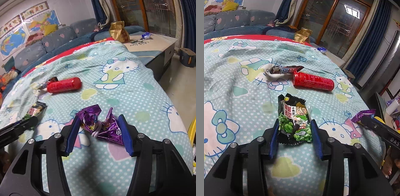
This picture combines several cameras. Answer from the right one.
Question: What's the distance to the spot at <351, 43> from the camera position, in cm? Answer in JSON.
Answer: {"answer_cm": 168.6}

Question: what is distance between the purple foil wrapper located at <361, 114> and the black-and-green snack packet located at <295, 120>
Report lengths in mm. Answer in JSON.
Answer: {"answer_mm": 140}

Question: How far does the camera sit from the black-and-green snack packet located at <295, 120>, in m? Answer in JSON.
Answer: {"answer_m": 0.118}

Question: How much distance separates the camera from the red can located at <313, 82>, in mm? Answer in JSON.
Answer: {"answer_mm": 185}

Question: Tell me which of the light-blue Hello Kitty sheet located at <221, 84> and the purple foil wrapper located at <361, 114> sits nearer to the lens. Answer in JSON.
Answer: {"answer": "light-blue Hello Kitty sheet"}

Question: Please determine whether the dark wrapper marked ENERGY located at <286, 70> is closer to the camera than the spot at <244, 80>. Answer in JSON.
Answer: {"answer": false}

